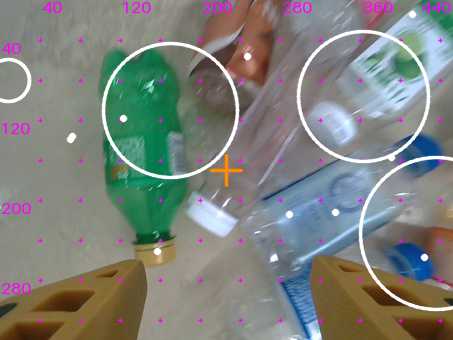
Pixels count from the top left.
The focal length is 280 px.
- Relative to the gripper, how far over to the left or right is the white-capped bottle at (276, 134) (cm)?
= 3.5 to the right
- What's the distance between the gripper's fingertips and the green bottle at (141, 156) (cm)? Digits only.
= 11.6
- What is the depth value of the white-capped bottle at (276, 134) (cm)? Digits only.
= 19.4
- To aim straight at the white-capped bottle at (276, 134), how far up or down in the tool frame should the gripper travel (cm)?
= 0.8 up
